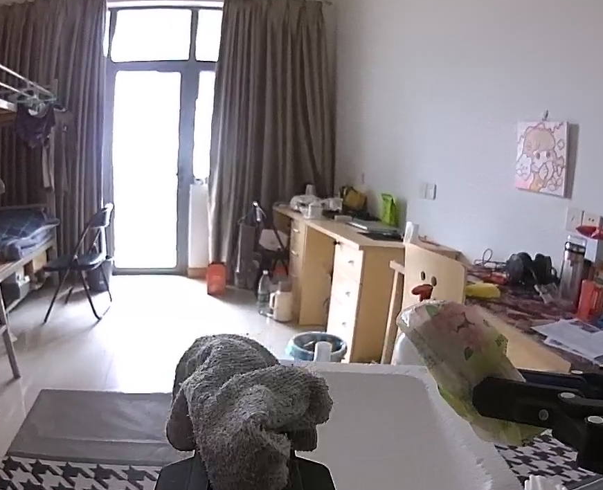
From the camera's point of view, is the white foam box located at column 462, row 486 more than 50 centimeters away? -> No
I'm wondering how far the pack located at column 462, row 361 is from the white foam box located at column 462, row 486. -> 9 centimeters
What distance is the grey towel located at column 248, row 408 from the camera at? -> 8 centimeters
Is it point column 208, row 1 or the pack located at column 462, row 361 that's farther from the camera? -> Point column 208, row 1
camera to point column 532, row 406 distance pls -> 16 centimeters
Can you tell how far point column 88, row 411 is from the camera? -> 46 centimeters
Between point column 88, row 411 and the grey towel located at column 248, row 408, how far is it? -> 49 centimeters
